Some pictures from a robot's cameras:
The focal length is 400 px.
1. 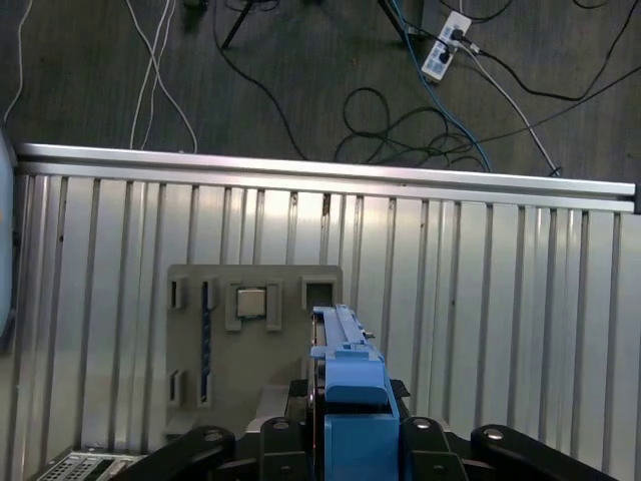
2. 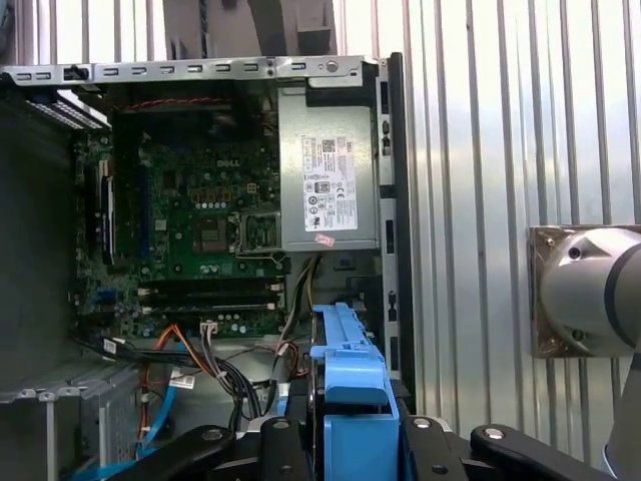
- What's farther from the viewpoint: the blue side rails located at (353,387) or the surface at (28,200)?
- The farther one is the surface at (28,200).
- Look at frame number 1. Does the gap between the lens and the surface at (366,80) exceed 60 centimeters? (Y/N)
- Y
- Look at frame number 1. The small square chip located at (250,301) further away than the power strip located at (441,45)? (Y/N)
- N
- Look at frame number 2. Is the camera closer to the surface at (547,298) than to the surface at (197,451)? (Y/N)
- N
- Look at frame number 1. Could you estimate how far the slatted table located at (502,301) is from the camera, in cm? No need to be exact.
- Roughly 48 centimeters from the viewpoint.
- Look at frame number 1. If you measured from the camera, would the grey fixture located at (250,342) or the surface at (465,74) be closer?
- The grey fixture located at (250,342) is closest.
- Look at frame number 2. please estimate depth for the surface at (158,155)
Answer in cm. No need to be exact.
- Maybe 46 centimeters.
